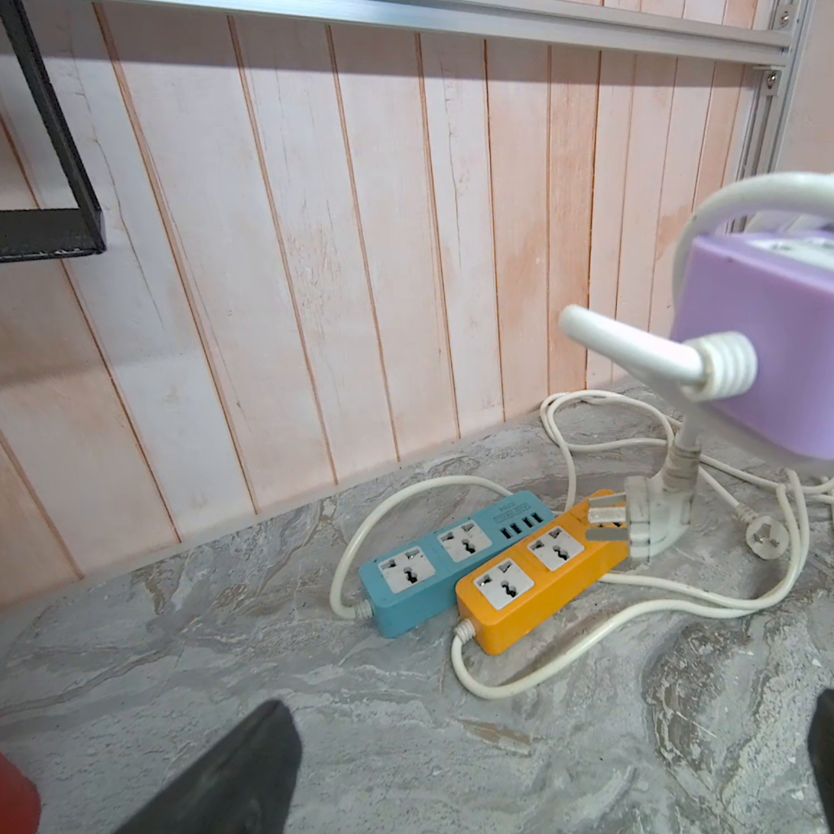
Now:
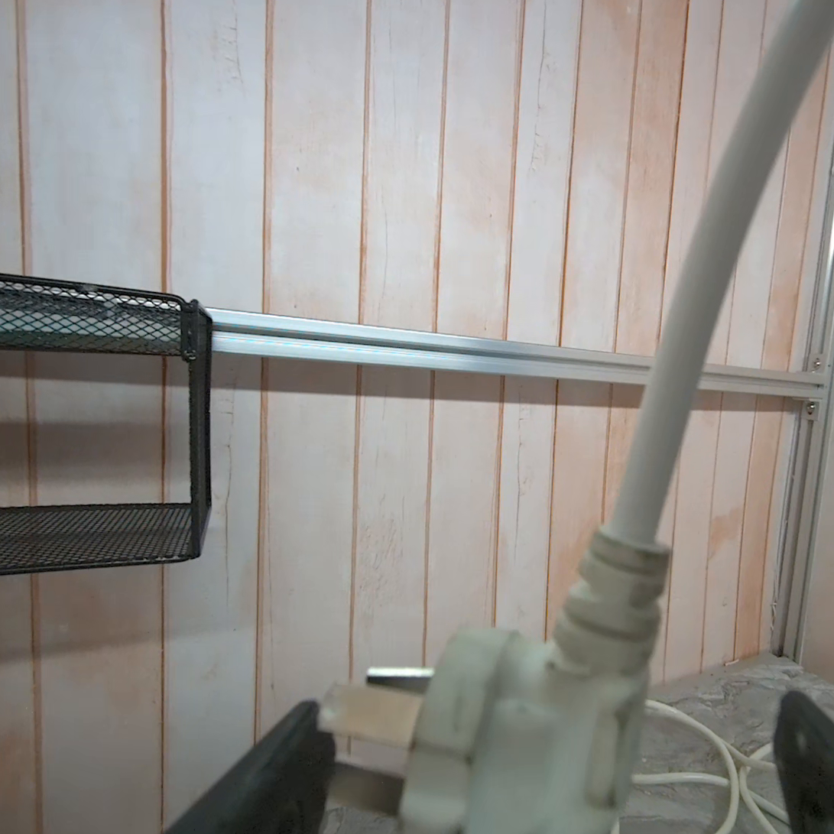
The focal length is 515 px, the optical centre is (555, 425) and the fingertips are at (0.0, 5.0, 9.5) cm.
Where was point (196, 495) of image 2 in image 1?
[78, 193]
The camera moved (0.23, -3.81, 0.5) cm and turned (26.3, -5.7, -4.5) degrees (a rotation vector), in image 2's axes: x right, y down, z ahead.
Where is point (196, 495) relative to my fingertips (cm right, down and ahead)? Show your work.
Same point in image 1: (78, 193)
Lens distortion: small, but non-square pixels can throw off triangulation
Depth ≈ 27.0 cm
Right of the camera ≈ -18.8 cm
Down from the camera ≈ 3.4 cm
From the fingertips = (right, down, depth) - fingertips = (-18.8, 3.4, 27.0) - (0.0, 5.0, 9.5) = (-18.8, -1.6, 17.5) cm
Is that point where the fingertips would close? no
